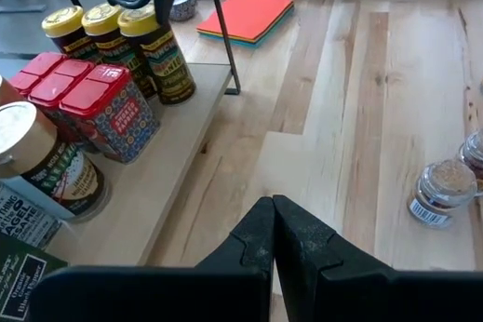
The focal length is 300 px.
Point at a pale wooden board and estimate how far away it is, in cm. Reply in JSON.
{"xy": [112, 239], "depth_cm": 27.7}
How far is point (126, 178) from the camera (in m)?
0.316
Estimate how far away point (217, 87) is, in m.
0.375
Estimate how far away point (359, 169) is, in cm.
32.0
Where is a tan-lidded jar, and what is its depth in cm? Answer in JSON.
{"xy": [12, 144], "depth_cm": 20.9}
